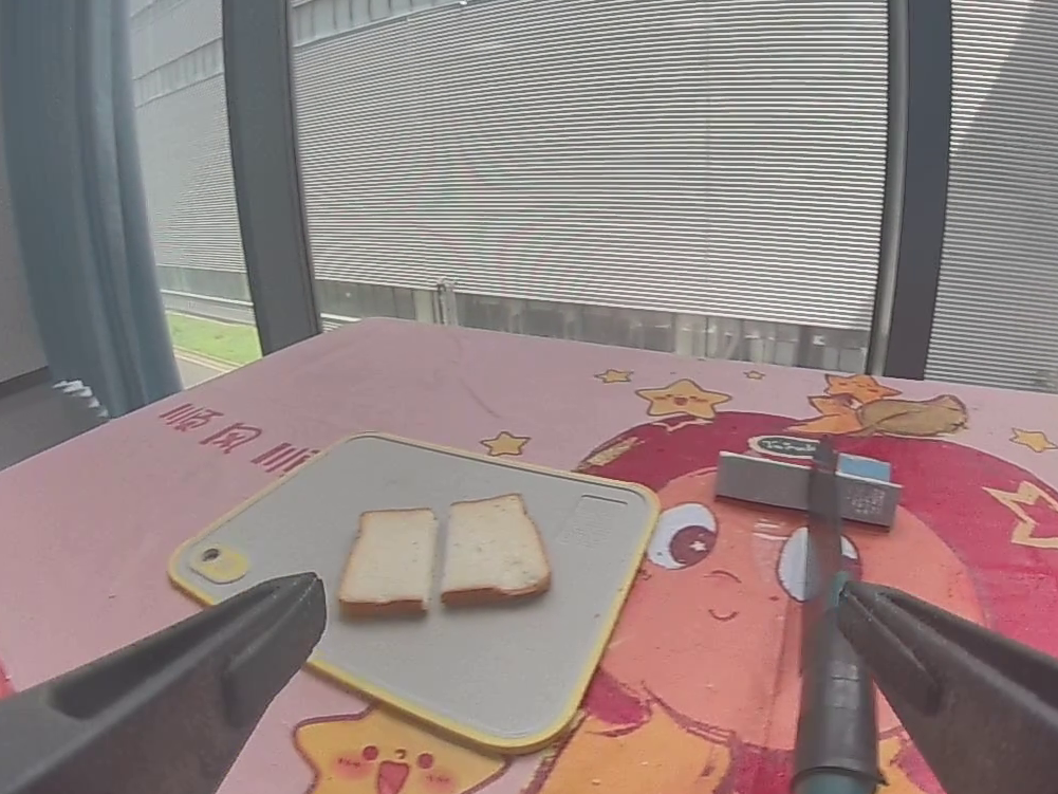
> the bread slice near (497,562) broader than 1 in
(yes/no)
Yes.
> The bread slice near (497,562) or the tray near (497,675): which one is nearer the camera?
The tray.
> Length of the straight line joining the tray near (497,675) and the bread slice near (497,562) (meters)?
Roughly 0.065 m.
